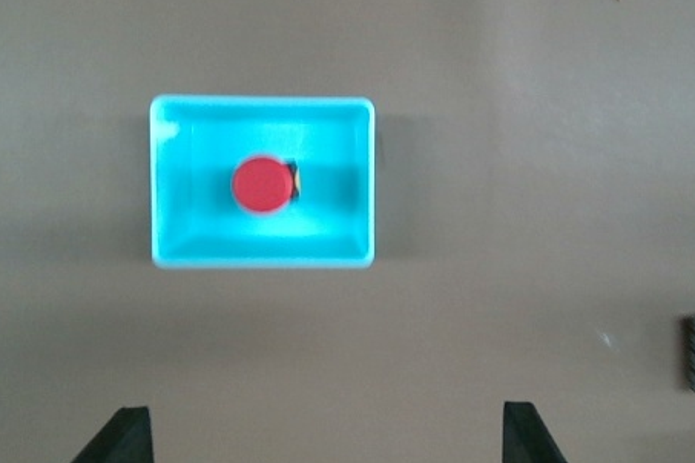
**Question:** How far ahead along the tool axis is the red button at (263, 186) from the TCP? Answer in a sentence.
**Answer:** In the pointing direction, the distance still to close between the jaws and the red button at (263, 186) is 21.7 centimetres.

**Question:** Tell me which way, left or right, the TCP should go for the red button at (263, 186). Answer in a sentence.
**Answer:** To center on the red button at (263, 186), the arm must translate left.

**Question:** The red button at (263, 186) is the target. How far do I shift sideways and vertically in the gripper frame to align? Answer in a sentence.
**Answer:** To center the red button at (263, 186) on the tool axis, the gripper moves 5.7 centimetres left and 4.8 centimetres up.

